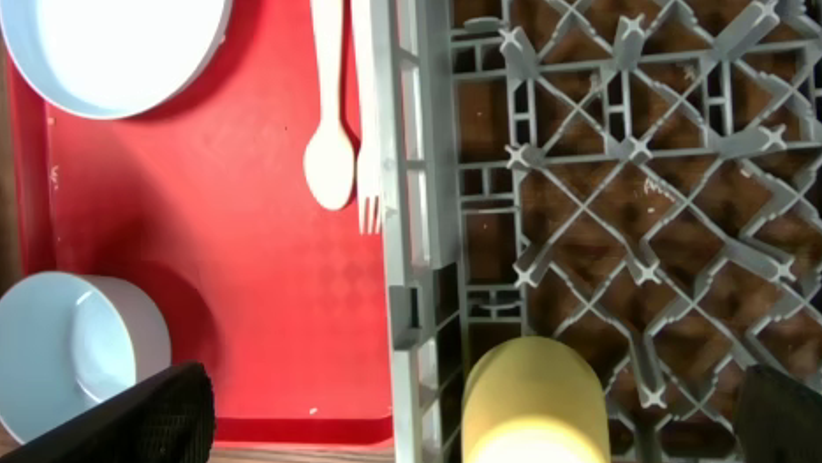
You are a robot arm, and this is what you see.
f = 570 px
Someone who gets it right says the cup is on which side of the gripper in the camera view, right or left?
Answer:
left
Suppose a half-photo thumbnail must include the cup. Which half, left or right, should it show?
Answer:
left
